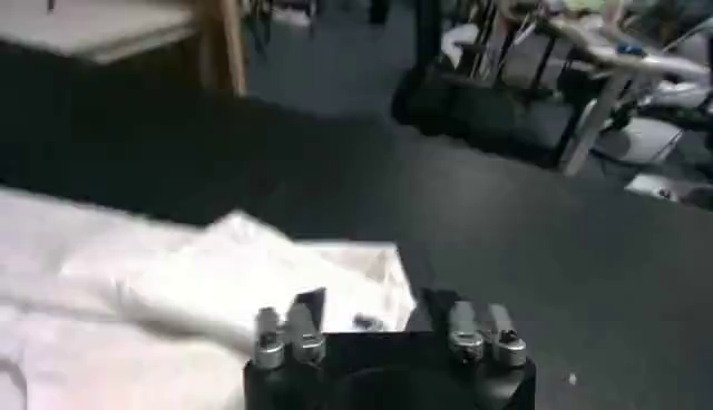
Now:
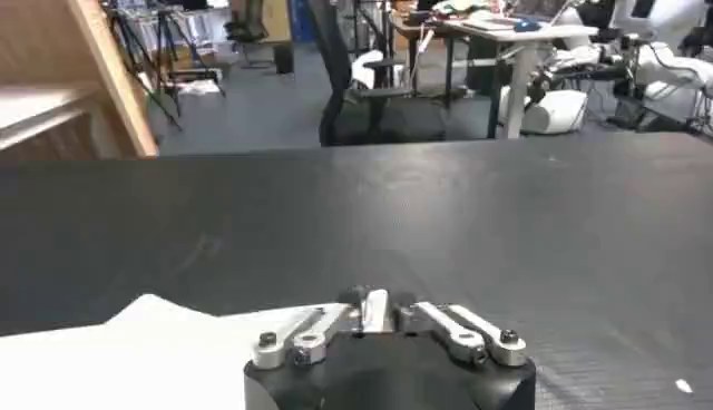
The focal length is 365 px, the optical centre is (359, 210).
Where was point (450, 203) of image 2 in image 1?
[478, 215]
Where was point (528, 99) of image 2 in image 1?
[610, 122]
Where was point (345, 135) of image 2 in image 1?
[417, 109]
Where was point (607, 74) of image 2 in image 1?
[698, 124]
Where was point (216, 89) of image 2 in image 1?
[307, 23]
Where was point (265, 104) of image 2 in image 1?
[349, 52]
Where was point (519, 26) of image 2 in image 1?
[622, 49]
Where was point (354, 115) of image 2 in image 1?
[430, 94]
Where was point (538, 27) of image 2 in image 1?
[644, 54]
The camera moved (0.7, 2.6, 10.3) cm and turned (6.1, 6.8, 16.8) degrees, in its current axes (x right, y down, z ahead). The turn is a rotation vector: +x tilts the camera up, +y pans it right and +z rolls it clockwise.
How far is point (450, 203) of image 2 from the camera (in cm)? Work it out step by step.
Same point in image 1: (478, 215)
Lens distortion: small
With the camera's turn undone = (478, 215) rotated by (-6.1, -6.8, -16.8) degrees = (434, 225)
Parallax in y = 225 - 203 = 22 px
Pixels from centre = 225 - 210 = 15 px
Depth = (focal length * move down - pixels from centre * move ahead) / parallax = (365 * 2.6 - 15 * 10.3) / 22 = (949 - 154.5) / 22 = 794.5 / 22 = 36.1 cm
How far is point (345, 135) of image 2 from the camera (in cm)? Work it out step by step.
Same point in image 1: (417, 109)
Lens distortion: small
With the camera's turn undone = (417, 109) rotated by (-6.1, -6.8, -16.8) degrees = (348, 144)
Parallax in y = 144 - 135 = 9 px, too small to triangulate
Estimated depth: about 150.7 cm
